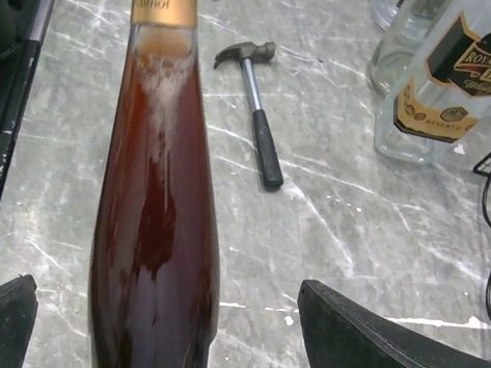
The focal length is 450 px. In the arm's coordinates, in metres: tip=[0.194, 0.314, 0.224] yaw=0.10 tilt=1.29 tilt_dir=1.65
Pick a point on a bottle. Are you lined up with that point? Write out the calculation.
Bottle: at (154, 266)
Spot straight below the gripper: (159, 337)
Error right in the picture ≈ -0.004 m
Error up in the picture ≈ 0.030 m
Picture right, in the arm's axes = (cos(yaw), sin(yaw)) = (cos(0.10), sin(0.10)) = (0.995, 0.100)
Picture up, in the arm's axes = (-sin(yaw), cos(yaw)) = (-0.100, 0.995)
Move = error right * picture right + error up * picture up = -0.004 * (0.995, 0.100) + 0.030 * (-0.100, 0.995) = (-0.007, 0.029) m
Goal = tip + move = (0.194, 0.314) + (-0.007, 0.029) = (0.187, 0.343) m
Length of the move = sqrt((-0.007)^2 + 0.029^2) = 0.030 m
Lined up (within 0.02 m)? 0.030 >= 0.02, so no
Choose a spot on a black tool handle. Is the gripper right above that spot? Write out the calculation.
Black tool handle: at (267, 157)
Spot straight below the gripper: (159, 337)
Error right in the picture ≈ 0.098 m
Error up in the picture ≈ 0.191 m
Picture right, in the arm's axes = (cos(yaw), sin(yaw)) = (cos(0.10), sin(0.10)) = (0.995, 0.100)
Picture up, in the arm's axes = (-sin(yaw), cos(yaw)) = (-0.100, 0.995)
Move = error right * picture right + error up * picture up = 0.098 * (0.995, 0.100) + 0.191 * (-0.100, 0.995) = (0.078, 0.200) m
Goal = tip + move = (0.194, 0.314) + (0.078, 0.200) = (0.272, 0.514) m
Length of the move = sqrt(0.078^2 + 0.200^2) = 0.215 m
Lined up (within 0.02 m)? 0.215 >= 0.02, so no
